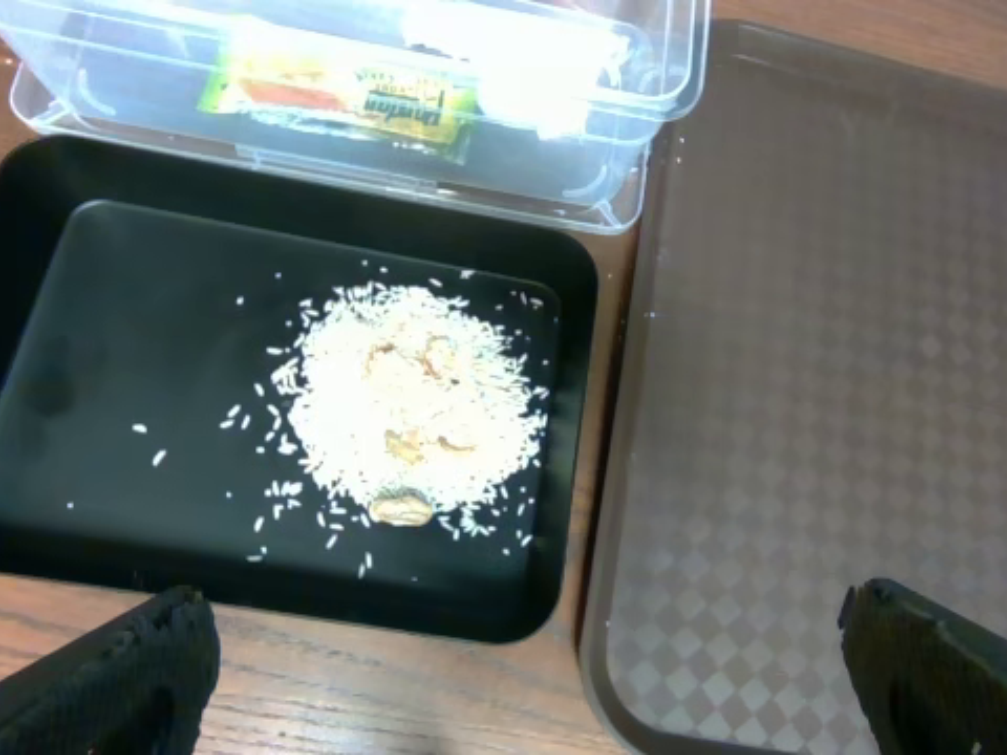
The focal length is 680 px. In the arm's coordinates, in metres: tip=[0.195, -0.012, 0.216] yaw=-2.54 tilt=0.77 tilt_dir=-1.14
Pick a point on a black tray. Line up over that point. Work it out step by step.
Black tray: at (93, 336)
Where the gripper would land: (444, 597)
Error right in the picture ≈ -0.169 m
Error up in the picture ≈ 0.115 m
Picture right, in the arm's axes = (cos(yaw), sin(yaw)) = (cos(-2.54), sin(-2.54)) = (-0.824, -0.566)
Picture up, in the arm's axes = (-sin(yaw), cos(yaw)) = (0.566, -0.824)
Move = error right × picture right + error up × picture up = -0.169 × (-0.824, -0.566) + 0.115 × (0.566, -0.824) = (0.204, 0.001) m
Goal = tip + move = (0.195, -0.012) + (0.204, 0.001) = (0.399, -0.011) m
Length of the move = √(0.204² + 0.001²) = 0.204 m
Lined up before the move (within 0.02 m)? 0.204 ≥ 0.02, so no
